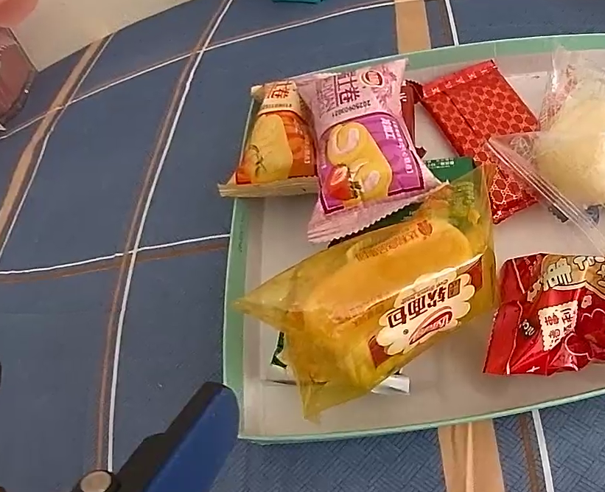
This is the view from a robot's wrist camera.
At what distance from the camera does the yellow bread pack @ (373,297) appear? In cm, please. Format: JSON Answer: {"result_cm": 15.3}
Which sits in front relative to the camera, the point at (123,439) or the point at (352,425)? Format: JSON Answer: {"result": "point at (352,425)"}
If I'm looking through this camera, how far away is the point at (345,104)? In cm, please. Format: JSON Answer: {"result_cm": 21.4}
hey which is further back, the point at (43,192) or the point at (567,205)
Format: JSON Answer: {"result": "point at (43,192)"}
